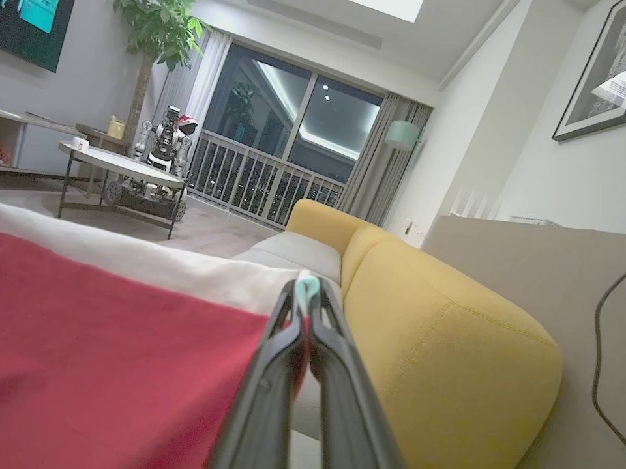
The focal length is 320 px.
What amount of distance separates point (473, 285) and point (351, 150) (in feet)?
9.697

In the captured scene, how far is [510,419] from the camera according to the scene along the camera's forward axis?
525 millimetres

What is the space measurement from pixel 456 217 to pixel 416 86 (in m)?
2.057

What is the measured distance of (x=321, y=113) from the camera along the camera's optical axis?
11.470ft

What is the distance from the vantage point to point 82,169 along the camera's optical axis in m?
2.510

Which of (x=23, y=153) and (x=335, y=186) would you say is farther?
(x=335, y=186)

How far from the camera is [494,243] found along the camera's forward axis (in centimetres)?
106.1

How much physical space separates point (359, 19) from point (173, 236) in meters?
2.363

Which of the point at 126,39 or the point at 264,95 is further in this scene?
the point at 264,95

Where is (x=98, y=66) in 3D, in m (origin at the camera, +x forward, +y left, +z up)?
(2.504, 1.745, 1.373)

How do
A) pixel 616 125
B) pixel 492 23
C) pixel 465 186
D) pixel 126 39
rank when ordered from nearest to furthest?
pixel 616 125 < pixel 465 186 < pixel 492 23 < pixel 126 39

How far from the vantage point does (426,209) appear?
195.1 cm

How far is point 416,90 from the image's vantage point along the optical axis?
3.047 meters

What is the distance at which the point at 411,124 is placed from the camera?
2922 millimetres

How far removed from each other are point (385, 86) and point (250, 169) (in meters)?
1.646

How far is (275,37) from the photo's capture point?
3.109 meters

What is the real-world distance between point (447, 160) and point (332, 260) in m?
0.929

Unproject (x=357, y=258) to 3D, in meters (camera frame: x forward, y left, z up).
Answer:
(1.697, -0.234, -0.124)

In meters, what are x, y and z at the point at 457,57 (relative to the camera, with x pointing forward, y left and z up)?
(2.676, -1.200, 1.470)

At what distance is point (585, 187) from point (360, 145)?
2.526 m

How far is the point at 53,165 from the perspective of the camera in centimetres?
215.7

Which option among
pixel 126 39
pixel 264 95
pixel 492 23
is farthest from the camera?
pixel 264 95

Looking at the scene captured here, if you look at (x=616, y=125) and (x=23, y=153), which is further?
(x=23, y=153)
